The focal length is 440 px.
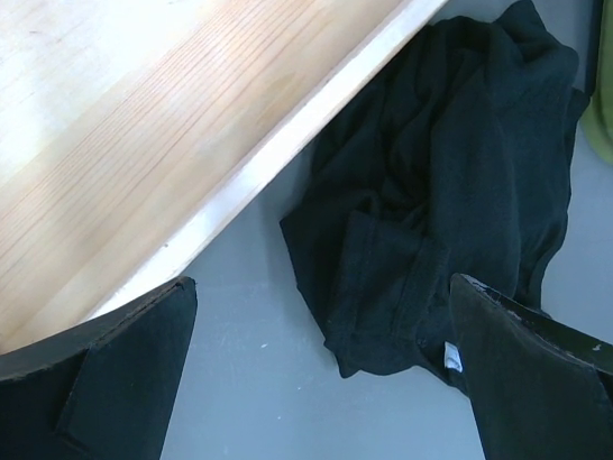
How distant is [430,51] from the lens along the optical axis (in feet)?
0.848

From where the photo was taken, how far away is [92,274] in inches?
9.93

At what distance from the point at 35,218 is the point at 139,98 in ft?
0.289

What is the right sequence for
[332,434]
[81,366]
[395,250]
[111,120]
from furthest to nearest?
[332,434] → [111,120] → [395,250] → [81,366]

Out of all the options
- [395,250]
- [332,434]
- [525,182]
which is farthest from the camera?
[332,434]

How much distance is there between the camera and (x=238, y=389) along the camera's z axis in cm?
28.7

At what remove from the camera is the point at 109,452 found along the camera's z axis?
0.092 meters

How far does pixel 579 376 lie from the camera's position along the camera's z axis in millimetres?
72

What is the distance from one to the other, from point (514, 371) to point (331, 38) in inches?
9.69

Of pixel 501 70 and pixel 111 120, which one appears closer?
pixel 501 70

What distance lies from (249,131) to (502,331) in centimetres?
20.7

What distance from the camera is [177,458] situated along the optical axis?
10.96 inches

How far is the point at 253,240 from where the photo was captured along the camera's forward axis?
0.283 meters

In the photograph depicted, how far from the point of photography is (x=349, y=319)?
0.244m

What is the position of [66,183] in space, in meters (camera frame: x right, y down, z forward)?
(-0.133, -0.026, 0.246)

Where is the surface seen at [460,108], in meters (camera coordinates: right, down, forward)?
(0.080, -0.063, 0.224)

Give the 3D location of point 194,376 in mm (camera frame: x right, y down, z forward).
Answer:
(-70, 93, 278)

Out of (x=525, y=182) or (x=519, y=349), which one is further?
(x=525, y=182)

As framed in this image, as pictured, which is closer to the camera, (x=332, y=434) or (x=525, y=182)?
(x=525, y=182)

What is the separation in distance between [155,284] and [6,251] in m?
0.092

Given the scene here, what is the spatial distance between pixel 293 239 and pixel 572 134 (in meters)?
0.250

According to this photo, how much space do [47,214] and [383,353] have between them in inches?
8.47

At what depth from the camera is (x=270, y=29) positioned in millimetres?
273
